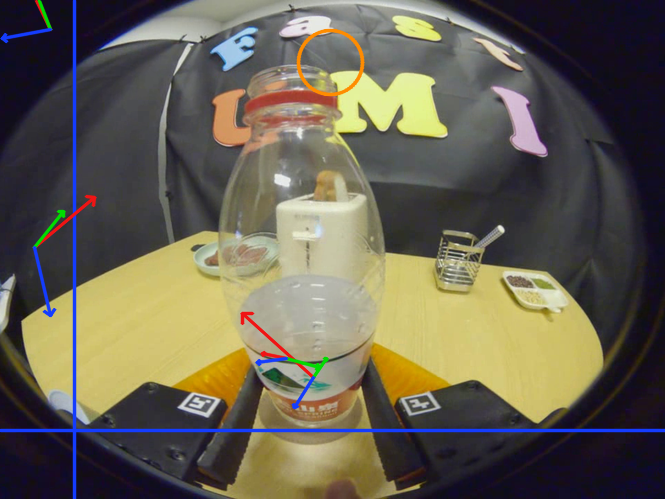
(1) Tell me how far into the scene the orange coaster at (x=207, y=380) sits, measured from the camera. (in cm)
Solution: 8.2 cm
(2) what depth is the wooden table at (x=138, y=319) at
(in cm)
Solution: 25.8 cm
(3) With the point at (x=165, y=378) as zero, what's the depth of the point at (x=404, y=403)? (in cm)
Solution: -9.2 cm
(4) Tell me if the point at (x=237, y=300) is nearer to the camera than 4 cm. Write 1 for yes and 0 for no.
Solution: 0
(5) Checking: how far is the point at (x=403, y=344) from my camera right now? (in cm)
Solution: 24.5 cm
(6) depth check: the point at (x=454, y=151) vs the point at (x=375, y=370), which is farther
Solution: The point at (x=454, y=151)
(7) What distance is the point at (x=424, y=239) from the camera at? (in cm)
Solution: 60.2 cm
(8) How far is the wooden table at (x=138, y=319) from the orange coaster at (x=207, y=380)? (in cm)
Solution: 32.0 cm
